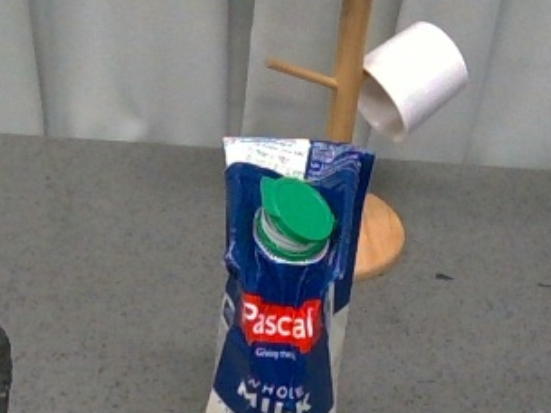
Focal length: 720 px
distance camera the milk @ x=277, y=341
roughly 11.0 in
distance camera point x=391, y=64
roughly 20.5 in
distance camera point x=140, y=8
roughly 25.2 in
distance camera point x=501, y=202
roughly 26.5 in
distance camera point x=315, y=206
roughly 11.3 in
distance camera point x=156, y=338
roughly 19.1 in
